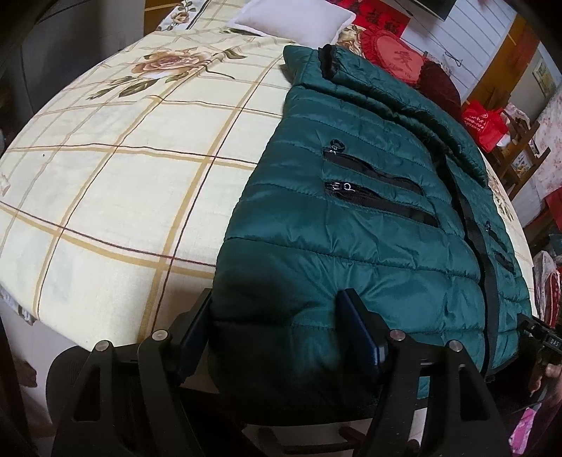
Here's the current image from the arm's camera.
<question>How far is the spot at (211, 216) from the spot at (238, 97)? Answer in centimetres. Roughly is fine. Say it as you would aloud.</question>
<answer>Nineteen centimetres.</answer>
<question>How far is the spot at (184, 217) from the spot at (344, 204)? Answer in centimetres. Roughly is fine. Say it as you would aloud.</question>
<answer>Eleven centimetres.</answer>
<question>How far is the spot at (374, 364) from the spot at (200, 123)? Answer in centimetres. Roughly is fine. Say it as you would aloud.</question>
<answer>Twenty-four centimetres.</answer>
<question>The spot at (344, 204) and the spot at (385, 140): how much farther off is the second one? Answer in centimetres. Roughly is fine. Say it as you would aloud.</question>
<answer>Seven centimetres.</answer>
